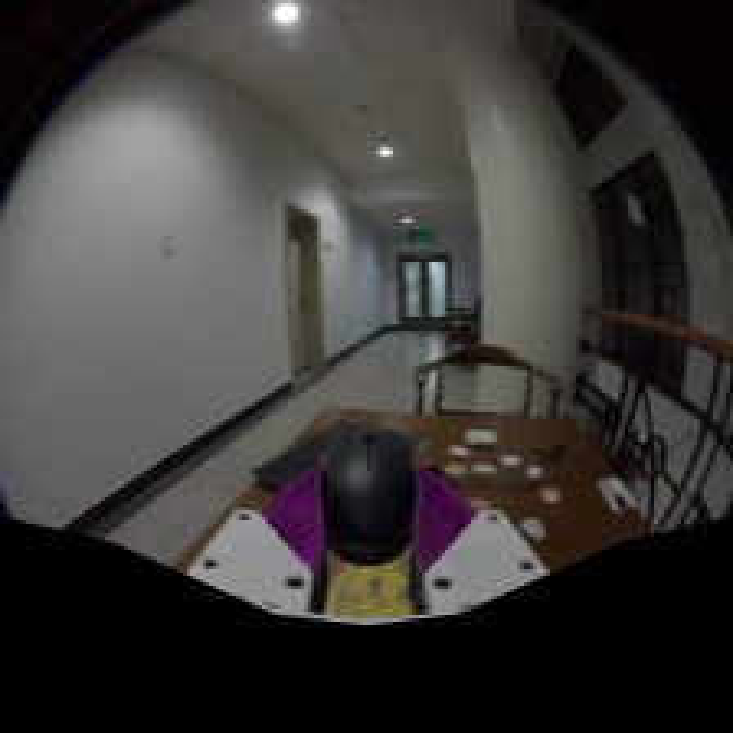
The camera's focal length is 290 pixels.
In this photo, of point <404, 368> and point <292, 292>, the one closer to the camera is point <292, 292>.
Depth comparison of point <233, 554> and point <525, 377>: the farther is point <525, 377>.
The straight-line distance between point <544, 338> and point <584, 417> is 0.6 m.
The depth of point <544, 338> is 1.4 m.
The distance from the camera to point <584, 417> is 1.4 m.
